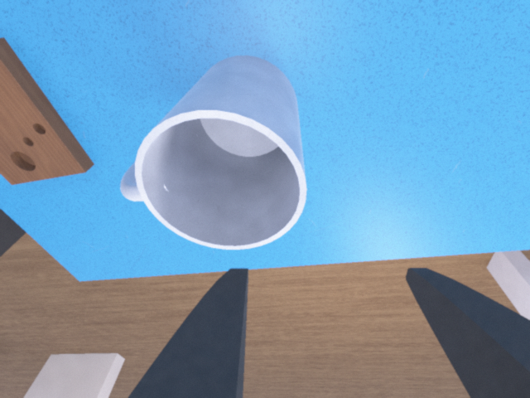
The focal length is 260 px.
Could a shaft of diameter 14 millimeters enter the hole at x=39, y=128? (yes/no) No
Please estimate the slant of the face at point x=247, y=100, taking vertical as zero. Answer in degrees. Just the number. 0
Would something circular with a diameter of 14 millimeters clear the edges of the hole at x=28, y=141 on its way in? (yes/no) No
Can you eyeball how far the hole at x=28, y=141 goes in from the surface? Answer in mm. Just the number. 5
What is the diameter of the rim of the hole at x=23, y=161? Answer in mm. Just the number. 20
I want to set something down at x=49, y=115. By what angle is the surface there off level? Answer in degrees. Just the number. 89
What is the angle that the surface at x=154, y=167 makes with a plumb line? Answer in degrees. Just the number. 0
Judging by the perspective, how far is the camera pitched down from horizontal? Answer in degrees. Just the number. 51
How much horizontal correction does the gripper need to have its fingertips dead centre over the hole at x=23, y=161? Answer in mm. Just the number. 245
